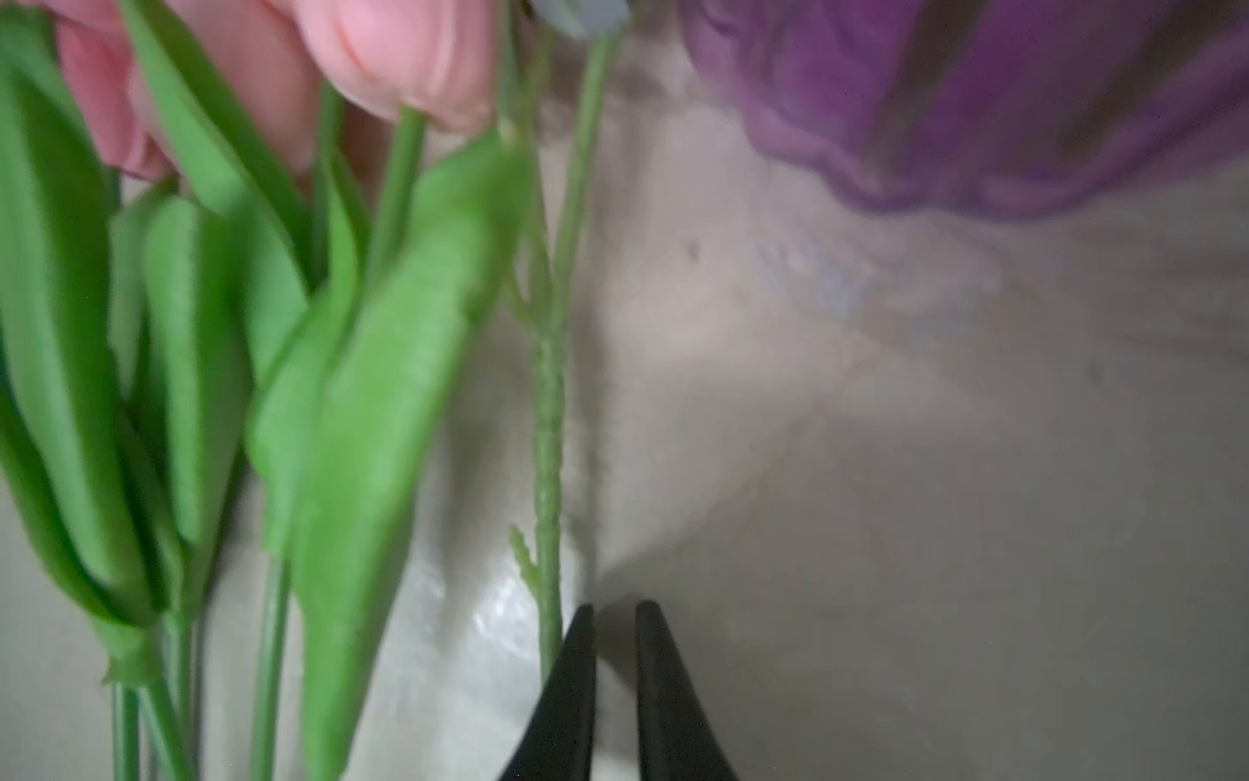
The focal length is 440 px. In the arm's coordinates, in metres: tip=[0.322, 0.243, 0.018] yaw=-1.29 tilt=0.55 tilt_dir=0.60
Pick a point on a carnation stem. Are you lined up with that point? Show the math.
Carnation stem: at (548, 473)
Where the gripper would land: (625, 623)
Gap right in the image ≈ -0.016 m
Gap up in the image ≈ 0.033 m
Image right, in the arm's axes = (cos(yaw), sin(yaw)) = (cos(-1.29), sin(-1.29)) = (0.277, -0.961)
Image up, in the arm's axes = (-sin(yaw), cos(yaw)) = (0.961, 0.277)
Move = gap right * image right + gap up * image up = -0.016 * (0.277, -0.961) + 0.033 * (0.961, 0.277) = (0.027, 0.025) m
Goal = tip + move = (0.322, 0.243) + (0.027, 0.025) = (0.349, 0.268) m
Length of the move = sqrt(0.027^2 + 0.025^2) = 0.037 m
Lined up (within 0.02 m)? 0.037 >= 0.02, so no
